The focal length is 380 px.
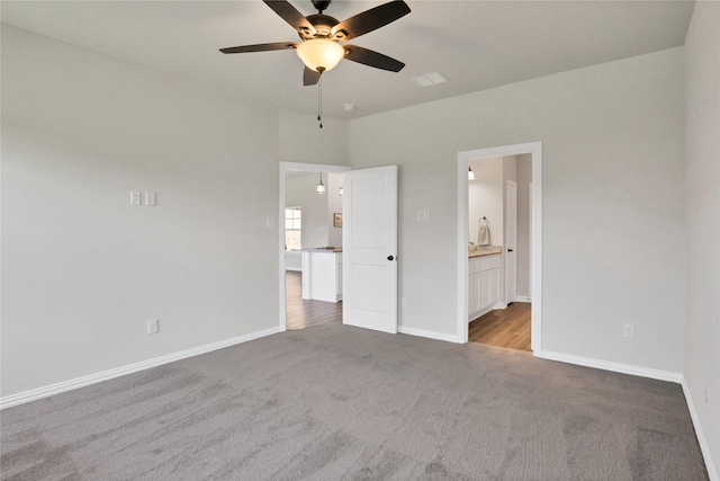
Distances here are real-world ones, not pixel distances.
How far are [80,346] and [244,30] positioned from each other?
8.82 feet

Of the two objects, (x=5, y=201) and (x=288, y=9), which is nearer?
(x=288, y=9)

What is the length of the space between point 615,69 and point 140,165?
4.13 metres

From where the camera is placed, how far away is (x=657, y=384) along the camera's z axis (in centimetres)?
292

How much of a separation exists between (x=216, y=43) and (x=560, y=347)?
3.87 meters

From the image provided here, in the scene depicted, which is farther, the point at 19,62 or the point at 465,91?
the point at 465,91

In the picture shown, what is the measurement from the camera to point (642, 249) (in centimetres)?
307

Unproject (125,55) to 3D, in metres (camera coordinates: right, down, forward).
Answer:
(-1.90, -1.50, 3.06)

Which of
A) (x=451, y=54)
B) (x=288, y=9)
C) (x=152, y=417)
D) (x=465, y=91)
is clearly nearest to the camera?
(x=288, y=9)

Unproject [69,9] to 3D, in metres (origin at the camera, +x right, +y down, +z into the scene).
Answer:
(-1.86, -1.48, 2.42)

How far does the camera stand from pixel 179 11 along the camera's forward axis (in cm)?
242

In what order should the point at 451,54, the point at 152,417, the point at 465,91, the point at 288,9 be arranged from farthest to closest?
the point at 465,91 → the point at 451,54 → the point at 152,417 → the point at 288,9

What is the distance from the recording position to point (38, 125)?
2738mm

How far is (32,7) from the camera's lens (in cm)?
239

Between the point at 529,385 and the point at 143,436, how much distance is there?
105 inches

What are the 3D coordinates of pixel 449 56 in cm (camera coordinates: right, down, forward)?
(73, -149, 308)

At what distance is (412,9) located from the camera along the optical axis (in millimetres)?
2393

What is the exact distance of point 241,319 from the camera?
4098 mm

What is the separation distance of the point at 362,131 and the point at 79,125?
2938 millimetres

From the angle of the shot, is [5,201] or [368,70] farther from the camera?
[368,70]

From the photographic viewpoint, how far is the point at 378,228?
456 centimetres

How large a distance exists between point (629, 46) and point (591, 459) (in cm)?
292

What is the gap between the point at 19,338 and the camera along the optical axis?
105 inches
